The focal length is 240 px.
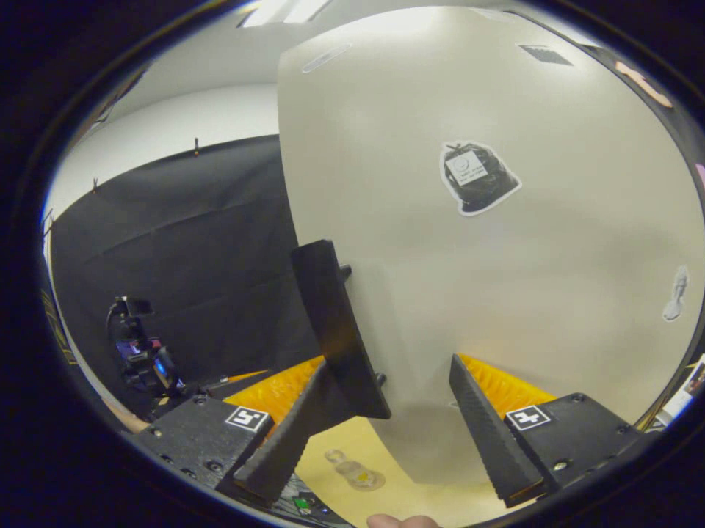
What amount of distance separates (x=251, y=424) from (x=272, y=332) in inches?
34.02

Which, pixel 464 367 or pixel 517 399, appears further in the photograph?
pixel 464 367

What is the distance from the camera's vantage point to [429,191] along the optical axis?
12.0 cm

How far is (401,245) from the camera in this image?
137 millimetres

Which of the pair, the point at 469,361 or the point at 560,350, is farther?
the point at 469,361

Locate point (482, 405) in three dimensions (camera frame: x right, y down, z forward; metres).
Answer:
(0.053, 0.069, 0.071)

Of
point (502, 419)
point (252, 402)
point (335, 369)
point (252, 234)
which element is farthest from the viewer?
point (252, 234)

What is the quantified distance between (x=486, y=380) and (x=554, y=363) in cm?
4.3

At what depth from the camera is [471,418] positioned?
0.262 ft

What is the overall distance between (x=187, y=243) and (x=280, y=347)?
2.111 feet

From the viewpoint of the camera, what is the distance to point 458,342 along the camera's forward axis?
0.122 meters

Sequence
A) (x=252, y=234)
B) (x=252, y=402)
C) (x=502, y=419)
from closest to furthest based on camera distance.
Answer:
1. (x=502, y=419)
2. (x=252, y=402)
3. (x=252, y=234)

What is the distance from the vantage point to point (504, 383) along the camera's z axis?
85mm

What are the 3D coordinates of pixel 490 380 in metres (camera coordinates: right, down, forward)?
(0.069, 0.068, 0.092)

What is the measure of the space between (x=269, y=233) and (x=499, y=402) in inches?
36.72

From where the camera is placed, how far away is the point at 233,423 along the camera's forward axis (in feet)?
0.198

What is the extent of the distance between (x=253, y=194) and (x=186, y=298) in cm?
57.1

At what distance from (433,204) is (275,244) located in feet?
2.702

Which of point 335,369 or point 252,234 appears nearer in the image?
point 335,369

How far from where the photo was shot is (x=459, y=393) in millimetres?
104

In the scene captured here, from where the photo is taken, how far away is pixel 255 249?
2.953 feet

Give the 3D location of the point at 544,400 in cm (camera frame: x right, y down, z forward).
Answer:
(8.2, 7.0, 6.0)

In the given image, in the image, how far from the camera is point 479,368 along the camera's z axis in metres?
0.104
